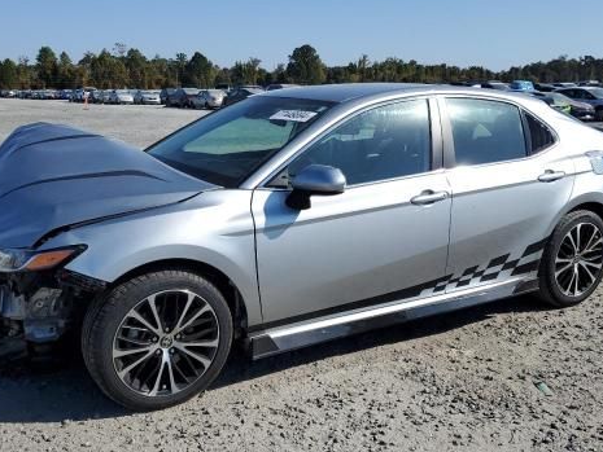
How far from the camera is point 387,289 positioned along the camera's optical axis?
13.6 ft

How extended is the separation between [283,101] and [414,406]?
7.15 ft

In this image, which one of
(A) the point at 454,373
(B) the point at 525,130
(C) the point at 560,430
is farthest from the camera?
(B) the point at 525,130

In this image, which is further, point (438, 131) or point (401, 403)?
point (438, 131)

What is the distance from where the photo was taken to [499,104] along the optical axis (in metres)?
4.85

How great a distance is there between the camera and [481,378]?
4.05 meters

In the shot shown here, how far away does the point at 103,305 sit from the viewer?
3342 millimetres

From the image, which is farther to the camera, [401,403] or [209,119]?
[209,119]

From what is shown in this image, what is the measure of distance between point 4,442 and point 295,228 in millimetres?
1806

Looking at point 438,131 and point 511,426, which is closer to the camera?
point 511,426

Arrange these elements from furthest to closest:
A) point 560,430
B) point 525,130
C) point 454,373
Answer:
point 525,130
point 454,373
point 560,430

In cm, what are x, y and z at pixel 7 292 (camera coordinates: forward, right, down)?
(347, -151, 34)

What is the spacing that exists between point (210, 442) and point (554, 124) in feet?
11.1

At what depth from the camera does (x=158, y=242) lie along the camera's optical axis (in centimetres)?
338

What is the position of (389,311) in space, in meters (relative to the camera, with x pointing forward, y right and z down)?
(4.18, 0.54, 0.52)

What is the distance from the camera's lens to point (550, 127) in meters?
4.99

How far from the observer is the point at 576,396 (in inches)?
151

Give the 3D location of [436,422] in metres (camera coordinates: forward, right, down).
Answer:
(3.53, 0.70, 1.02)

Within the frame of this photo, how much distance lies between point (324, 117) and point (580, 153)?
6.94 ft

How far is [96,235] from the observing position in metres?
3.31

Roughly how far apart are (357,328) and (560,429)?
4.02ft

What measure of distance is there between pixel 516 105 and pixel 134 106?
178 ft

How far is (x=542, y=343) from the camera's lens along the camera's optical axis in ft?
15.0
